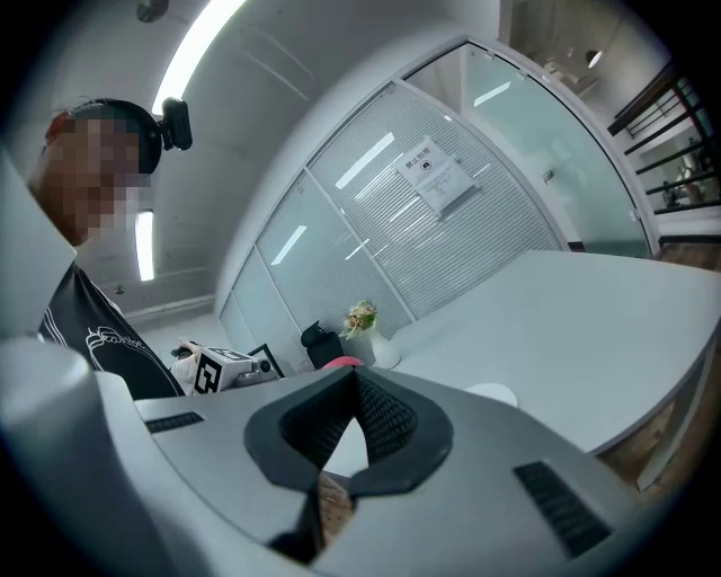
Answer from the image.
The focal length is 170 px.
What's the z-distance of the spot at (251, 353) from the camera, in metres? 1.299m.
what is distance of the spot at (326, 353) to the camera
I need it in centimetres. 143.7cm.
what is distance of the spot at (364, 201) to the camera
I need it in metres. 1.218m.
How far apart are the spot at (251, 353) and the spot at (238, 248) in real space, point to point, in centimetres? 162.0cm.
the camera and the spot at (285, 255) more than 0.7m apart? Yes.
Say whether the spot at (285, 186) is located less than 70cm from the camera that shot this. No.
